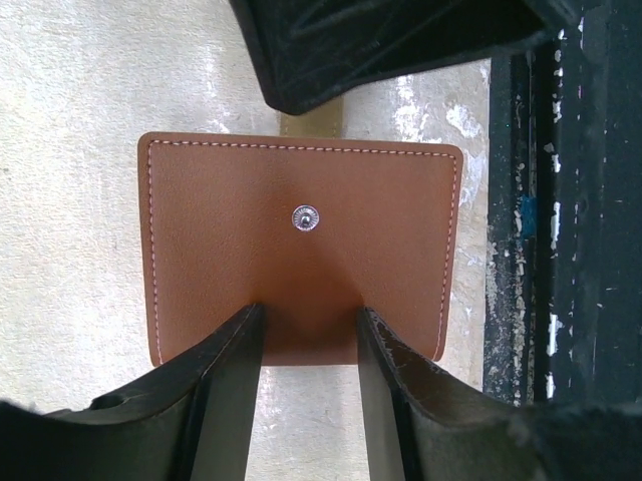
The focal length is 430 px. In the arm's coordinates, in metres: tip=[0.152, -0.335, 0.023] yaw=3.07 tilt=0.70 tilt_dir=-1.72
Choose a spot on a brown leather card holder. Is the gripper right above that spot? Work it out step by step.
Brown leather card holder: at (225, 184)
Spot straight below the gripper: (307, 313)
Error right in the image ≈ -0.027 m
Error up in the image ≈ 0.044 m
Image right, in the arm's axes = (cos(yaw), sin(yaw)) = (cos(3.07), sin(3.07)) = (-0.997, 0.072)
Image up, in the arm's axes = (-sin(yaw), cos(yaw)) = (-0.072, -0.997)
Move = error right × image right + error up × image up = -0.027 × (-0.997, 0.072) + 0.044 × (-0.072, -0.997) = (0.024, -0.046) m
Goal = tip + move = (0.152, -0.335) + (0.024, -0.046) = (0.176, -0.381) m
Distance to move = √(0.024² + (-0.046)²) = 0.052 m
Lined up (within 0.02 m)? 0.052 ≥ 0.02, so no
